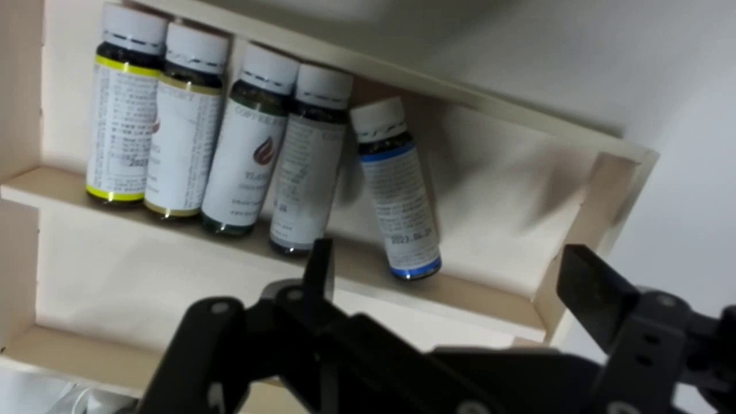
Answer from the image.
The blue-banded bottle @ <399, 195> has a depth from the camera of 17.2 centimetres.
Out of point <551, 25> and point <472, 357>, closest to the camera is point <472, 357>.
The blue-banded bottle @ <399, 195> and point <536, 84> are 7.6 centimetres apart.
